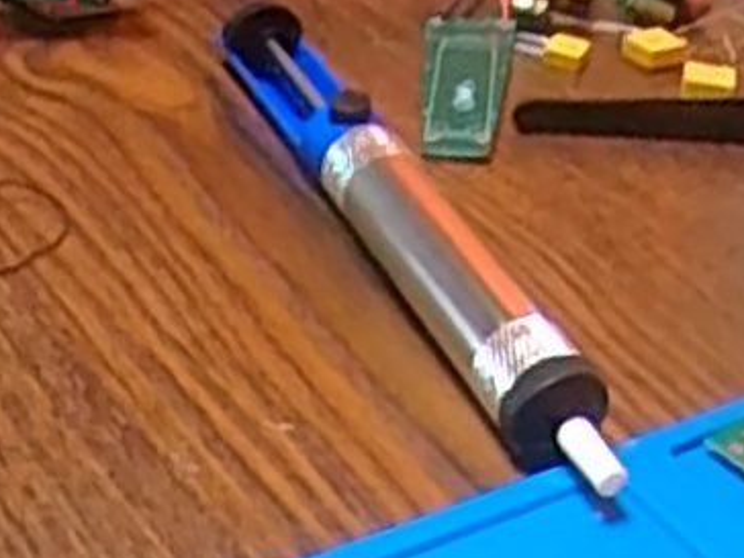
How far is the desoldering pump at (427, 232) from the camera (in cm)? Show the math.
Endpoints: (253, 3), (613, 496)
Actual span ≈ 12.4 cm
Span in the image = √((613 - 253)² + (496 - 3)²) = 610 px
Focal length ≈ 1560 px
Depth = focal length × actual span / span in the image = 1560 × 12.4 / 610 = 31.7 cm
